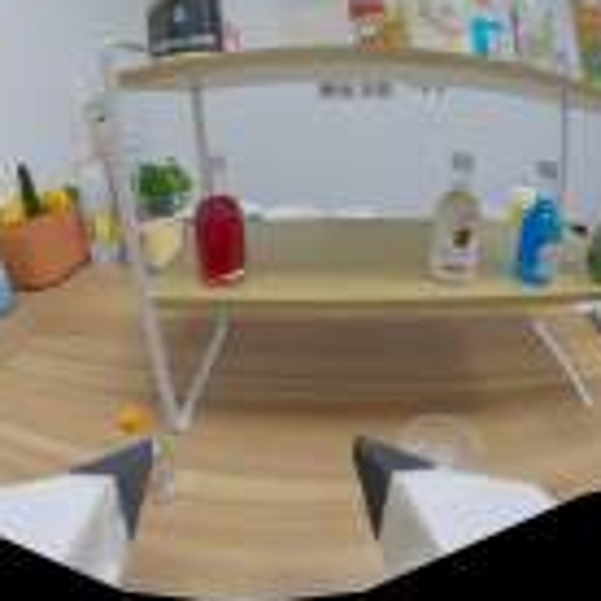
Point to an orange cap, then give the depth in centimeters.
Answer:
(132,420), 24.4 centimeters

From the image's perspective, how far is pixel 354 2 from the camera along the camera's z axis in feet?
5.03

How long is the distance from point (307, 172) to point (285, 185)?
0.14m

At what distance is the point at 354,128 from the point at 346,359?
5.689 feet

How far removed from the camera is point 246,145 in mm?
1945

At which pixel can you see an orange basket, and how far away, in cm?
[41, 241], 59.1 cm

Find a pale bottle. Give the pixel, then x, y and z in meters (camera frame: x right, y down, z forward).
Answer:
(455, 232), at (0.115, -0.047, 0.261)

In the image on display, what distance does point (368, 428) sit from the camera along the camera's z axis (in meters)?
0.37

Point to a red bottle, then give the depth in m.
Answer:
(219, 237), 0.272 m

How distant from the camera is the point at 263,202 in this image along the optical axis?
6.891 ft

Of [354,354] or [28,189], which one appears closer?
[354,354]

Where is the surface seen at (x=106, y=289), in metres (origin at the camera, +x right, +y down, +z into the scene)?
(-0.358, -0.015, 0.644)

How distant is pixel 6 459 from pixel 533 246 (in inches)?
21.10

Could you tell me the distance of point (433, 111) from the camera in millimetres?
1801

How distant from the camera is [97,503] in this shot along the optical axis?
7.6 centimetres

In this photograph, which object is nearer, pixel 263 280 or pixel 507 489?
pixel 507 489

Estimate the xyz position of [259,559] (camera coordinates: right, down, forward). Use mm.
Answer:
(-23, 200, 240)

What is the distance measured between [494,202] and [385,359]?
1994 millimetres

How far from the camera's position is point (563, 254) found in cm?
33.1

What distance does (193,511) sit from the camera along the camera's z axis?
0.28m

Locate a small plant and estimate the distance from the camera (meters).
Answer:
(163, 193), 1.362 meters

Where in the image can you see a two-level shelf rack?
(389,289)

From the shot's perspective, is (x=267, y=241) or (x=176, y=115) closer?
(x=267, y=241)
